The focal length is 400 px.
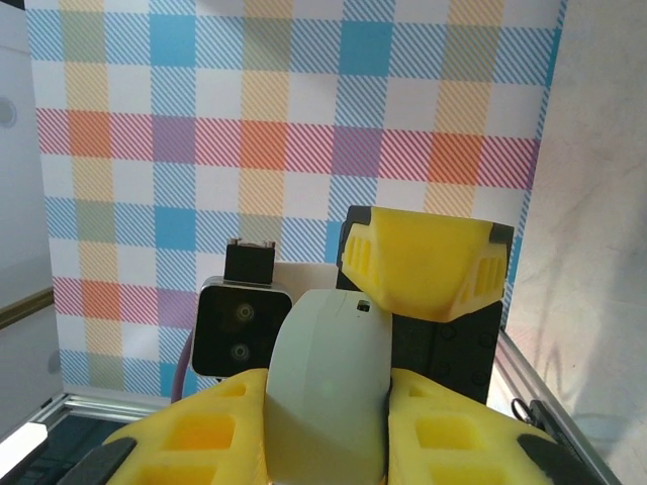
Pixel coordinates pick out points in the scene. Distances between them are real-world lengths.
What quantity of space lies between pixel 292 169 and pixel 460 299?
2.207ft

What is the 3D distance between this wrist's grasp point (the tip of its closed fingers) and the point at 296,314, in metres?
0.020

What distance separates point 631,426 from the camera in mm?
376

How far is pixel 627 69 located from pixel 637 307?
0.850 feet

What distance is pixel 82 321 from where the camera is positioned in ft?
2.919

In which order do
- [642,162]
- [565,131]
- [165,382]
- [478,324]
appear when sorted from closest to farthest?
[478,324], [642,162], [565,131], [165,382]

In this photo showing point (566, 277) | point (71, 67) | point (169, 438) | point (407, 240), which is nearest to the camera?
point (169, 438)

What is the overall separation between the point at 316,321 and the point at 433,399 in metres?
0.029

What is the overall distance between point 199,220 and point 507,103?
0.604m

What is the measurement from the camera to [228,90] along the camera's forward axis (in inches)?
28.49

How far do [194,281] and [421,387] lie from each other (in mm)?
792

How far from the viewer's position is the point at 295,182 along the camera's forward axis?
29.44 inches

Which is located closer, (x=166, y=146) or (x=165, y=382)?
(x=166, y=146)

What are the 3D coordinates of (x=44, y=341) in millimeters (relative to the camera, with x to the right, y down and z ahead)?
(-751, 267, 1079)

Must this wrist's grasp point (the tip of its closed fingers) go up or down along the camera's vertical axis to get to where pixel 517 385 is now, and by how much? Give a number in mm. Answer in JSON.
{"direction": "down", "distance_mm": 191}

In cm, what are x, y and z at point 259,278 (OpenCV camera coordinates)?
(-2.7, 1.6, 18.1)

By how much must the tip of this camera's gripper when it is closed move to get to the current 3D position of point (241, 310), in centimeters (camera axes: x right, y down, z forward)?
(-3.5, -0.6, 7.8)

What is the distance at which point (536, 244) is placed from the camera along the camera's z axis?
2.002ft

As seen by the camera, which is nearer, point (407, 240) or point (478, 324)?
point (407, 240)

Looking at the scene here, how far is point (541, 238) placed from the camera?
59.7 cm

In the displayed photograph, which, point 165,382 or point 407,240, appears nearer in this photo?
point 407,240

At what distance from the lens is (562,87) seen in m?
0.571

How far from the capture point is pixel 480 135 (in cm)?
69.2

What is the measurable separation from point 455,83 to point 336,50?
214mm

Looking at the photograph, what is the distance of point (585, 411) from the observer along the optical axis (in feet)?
1.464

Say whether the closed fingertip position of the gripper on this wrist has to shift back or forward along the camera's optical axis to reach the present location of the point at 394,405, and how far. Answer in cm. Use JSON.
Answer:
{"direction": "back", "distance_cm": 2.0}

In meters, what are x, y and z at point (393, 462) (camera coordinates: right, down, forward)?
(0.013, 0.037, 0.067)
